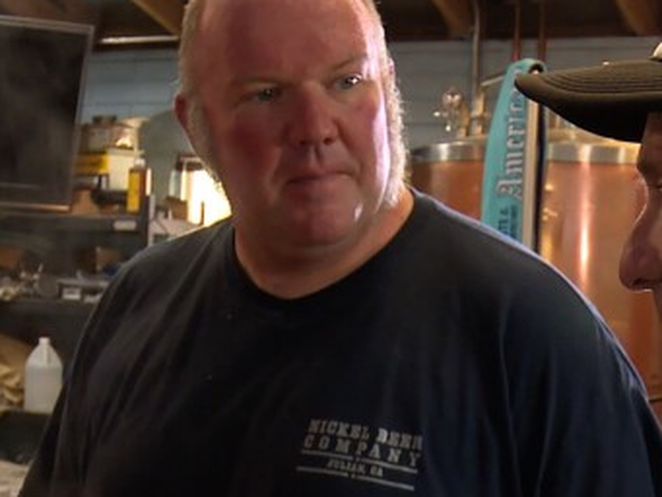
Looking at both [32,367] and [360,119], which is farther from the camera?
[32,367]

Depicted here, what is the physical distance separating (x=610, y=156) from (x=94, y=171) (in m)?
3.00

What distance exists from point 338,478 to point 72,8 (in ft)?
21.8

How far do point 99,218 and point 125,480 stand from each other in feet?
18.0

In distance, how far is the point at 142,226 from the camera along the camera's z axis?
6969mm

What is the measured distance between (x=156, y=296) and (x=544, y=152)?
196cm

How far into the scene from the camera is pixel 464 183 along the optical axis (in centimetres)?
530

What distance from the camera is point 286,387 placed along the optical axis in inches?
63.7

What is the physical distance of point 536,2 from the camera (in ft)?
23.5

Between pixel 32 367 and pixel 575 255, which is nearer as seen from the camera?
pixel 575 255

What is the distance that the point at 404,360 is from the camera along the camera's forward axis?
1.58 meters

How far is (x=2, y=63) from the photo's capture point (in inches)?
273

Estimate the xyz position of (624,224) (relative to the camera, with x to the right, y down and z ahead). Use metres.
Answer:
(0.98, -0.08, 5.04)

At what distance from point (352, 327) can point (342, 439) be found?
13 centimetres

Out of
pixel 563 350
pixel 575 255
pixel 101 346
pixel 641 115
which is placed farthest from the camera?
pixel 575 255

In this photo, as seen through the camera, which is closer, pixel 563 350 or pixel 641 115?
pixel 641 115

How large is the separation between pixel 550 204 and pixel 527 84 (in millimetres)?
3871

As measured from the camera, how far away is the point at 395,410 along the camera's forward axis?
156 cm

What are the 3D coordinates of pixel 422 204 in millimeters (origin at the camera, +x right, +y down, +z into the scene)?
(103, -49, 1708)

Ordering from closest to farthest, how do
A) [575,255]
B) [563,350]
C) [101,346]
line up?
[563,350] → [101,346] → [575,255]

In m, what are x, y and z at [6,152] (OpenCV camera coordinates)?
(-1.53, -0.45, 7.00)

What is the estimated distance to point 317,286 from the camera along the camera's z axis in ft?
5.42

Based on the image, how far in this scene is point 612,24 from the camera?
7.08m
